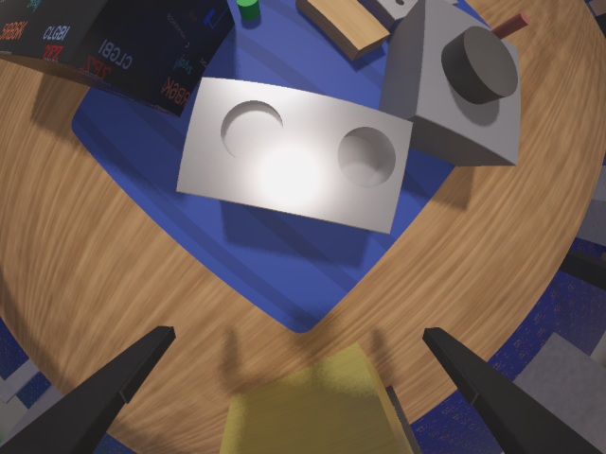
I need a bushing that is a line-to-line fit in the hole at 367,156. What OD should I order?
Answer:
Approximately 1 inch
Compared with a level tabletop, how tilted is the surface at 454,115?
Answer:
Approximately 0°
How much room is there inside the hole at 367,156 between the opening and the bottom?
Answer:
Approximately 1 inch
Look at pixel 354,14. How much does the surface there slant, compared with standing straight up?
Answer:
Approximately 90°
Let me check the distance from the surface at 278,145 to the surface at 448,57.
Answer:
Approximately 4 inches
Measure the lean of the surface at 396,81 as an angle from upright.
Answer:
Approximately 0°
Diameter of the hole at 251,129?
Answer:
Approximately 1 inch
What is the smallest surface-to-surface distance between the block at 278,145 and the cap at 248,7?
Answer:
Approximately 3 inches
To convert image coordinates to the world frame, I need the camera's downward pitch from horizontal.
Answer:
Approximately 79°
